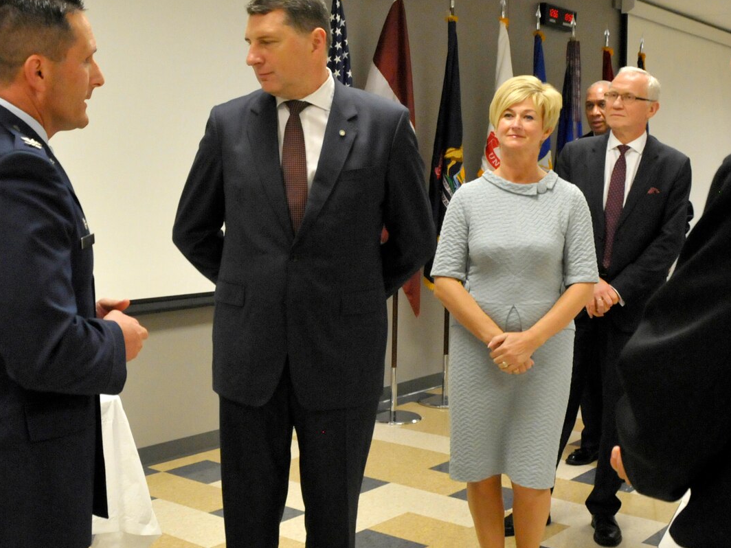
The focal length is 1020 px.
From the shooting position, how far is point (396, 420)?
235 inches

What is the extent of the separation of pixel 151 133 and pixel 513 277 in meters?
2.34

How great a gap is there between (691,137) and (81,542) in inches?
387

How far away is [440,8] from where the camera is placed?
22.3 feet

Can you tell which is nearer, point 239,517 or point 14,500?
point 14,500

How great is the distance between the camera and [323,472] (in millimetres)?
2535

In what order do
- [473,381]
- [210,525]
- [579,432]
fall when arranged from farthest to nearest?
[579,432] > [210,525] > [473,381]

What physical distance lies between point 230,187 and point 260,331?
0.38 metres

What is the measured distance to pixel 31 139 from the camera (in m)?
1.67

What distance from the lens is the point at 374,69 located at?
597 cm

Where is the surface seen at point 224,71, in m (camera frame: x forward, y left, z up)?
(5.15, 0.72, 1.04)

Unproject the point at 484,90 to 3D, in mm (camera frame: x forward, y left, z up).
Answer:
(7289, -826, 1287)

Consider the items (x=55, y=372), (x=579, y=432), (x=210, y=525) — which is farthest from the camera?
(x=579, y=432)

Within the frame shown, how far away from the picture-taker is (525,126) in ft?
9.97

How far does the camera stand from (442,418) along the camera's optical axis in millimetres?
6084

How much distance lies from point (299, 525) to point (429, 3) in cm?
392

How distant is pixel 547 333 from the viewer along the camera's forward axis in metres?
2.97

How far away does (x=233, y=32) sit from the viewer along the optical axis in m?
5.20

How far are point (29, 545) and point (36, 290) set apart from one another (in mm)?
438

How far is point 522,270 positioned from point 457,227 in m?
0.23

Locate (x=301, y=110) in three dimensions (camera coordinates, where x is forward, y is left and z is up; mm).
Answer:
(2566, 161, 412)

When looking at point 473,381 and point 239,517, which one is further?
point 473,381
